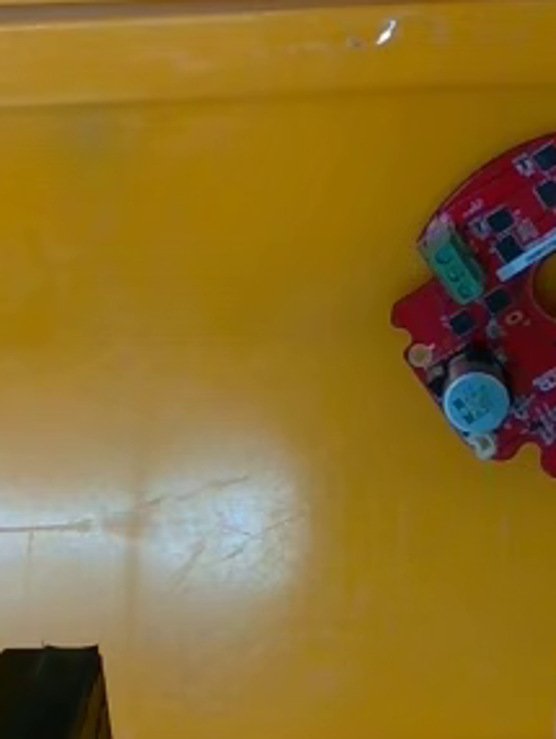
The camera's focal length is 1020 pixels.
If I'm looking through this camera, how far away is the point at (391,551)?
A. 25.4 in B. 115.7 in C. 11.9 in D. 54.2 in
C. 11.9 in
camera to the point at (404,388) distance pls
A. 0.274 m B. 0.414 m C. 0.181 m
A. 0.274 m
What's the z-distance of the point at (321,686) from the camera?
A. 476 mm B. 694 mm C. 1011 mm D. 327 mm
D. 327 mm
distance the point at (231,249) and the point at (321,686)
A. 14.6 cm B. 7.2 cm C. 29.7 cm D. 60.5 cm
A. 14.6 cm
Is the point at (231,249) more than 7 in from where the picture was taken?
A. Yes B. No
A. Yes
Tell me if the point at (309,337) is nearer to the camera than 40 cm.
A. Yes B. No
A. Yes
